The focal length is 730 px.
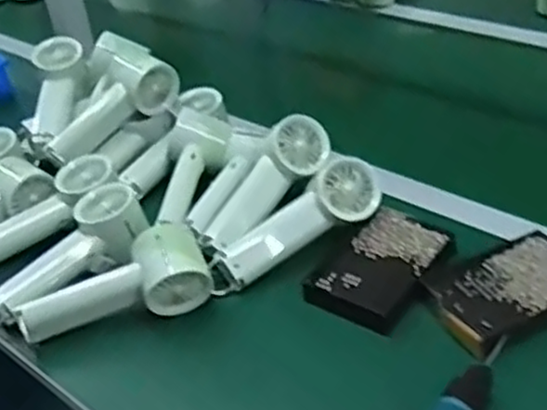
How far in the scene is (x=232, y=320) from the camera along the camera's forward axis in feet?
2.40

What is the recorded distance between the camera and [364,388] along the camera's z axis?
773mm

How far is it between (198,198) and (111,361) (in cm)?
19.3

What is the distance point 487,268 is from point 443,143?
594 millimetres

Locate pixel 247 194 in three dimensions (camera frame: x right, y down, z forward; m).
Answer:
(-0.027, -0.011, 0.761)

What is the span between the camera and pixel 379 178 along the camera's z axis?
0.73m

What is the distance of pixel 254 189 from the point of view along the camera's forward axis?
0.76 m

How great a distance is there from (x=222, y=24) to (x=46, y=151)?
1.42 m

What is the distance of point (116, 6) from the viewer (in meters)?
2.19

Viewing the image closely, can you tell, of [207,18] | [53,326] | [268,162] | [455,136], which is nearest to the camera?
[53,326]

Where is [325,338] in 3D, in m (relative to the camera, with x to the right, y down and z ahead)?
(0.054, 0.140, 0.761)

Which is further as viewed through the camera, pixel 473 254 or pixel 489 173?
pixel 489 173

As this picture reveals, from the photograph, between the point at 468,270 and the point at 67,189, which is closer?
the point at 468,270

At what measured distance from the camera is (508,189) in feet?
4.16

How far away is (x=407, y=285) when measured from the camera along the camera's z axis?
0.67 m

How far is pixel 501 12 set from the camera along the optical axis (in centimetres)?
135.6

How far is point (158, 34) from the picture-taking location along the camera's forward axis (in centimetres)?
223.5

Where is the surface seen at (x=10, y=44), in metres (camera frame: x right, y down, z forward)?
(-0.490, -0.298, 1.369)

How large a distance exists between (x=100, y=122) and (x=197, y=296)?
29.5 cm

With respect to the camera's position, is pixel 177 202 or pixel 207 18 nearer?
pixel 177 202

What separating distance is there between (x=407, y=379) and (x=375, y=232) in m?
0.17

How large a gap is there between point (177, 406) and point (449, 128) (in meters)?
0.72

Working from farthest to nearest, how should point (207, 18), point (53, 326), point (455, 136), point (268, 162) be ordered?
1. point (207, 18)
2. point (455, 136)
3. point (268, 162)
4. point (53, 326)
